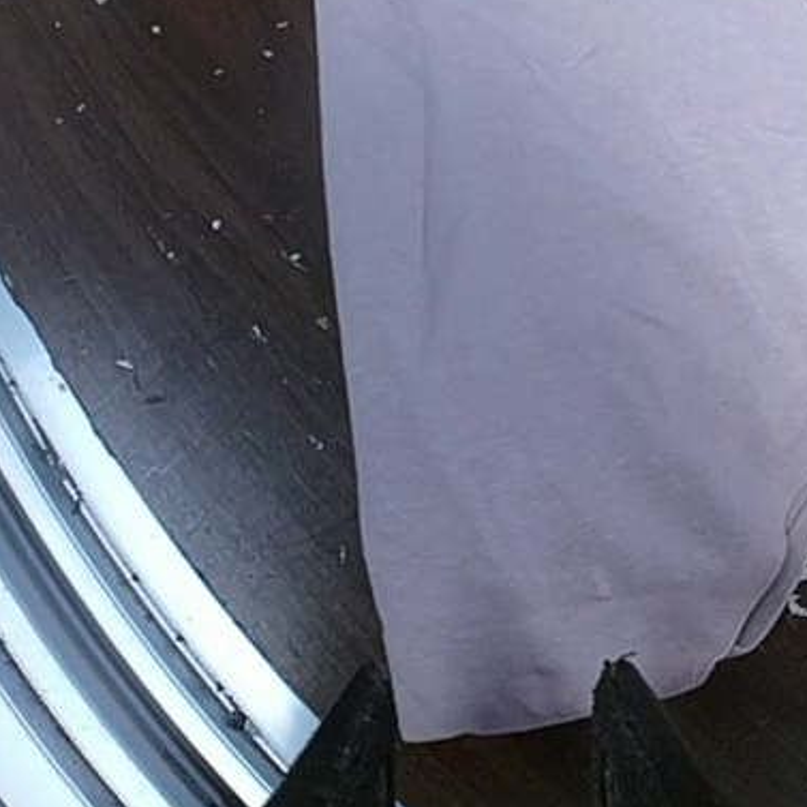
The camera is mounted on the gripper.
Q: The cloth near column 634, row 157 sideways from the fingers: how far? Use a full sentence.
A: The arm's lateral step to align the jaws with the cloth near column 634, row 157 is 3.5 cm to the right.
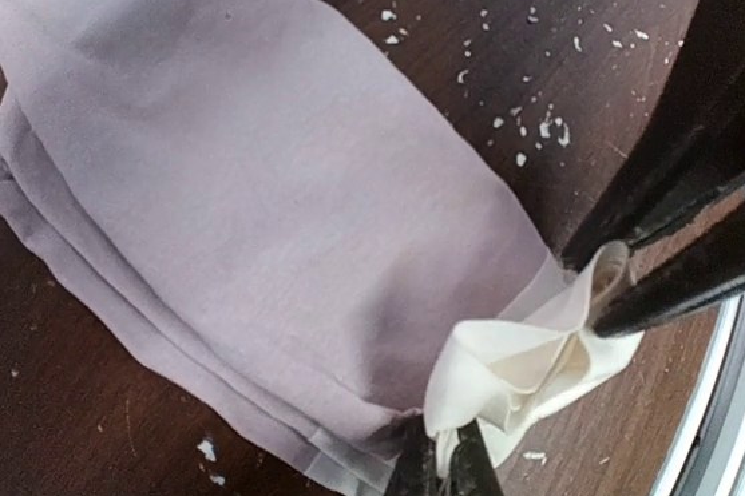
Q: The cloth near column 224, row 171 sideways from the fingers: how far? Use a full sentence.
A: The arm's lateral step to align the jaws with the cloth near column 224, row 171 is 5.1 cm to the left.
